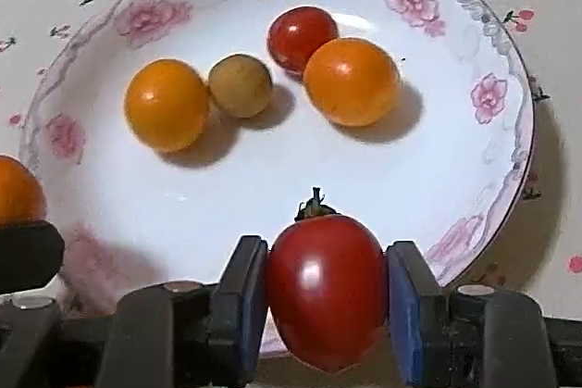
The orange located at (350, 76) has a width of 0.035 m.
The distance from the camera to the red tomato located at (324, 272) is 0.134 m.
The direct distance between the white flowered plate located at (437, 172) and the orange located at (350, 76) works out to 0.047 m.
From the look of it, the orange located at (350, 76) is 0.249 m from the camera.
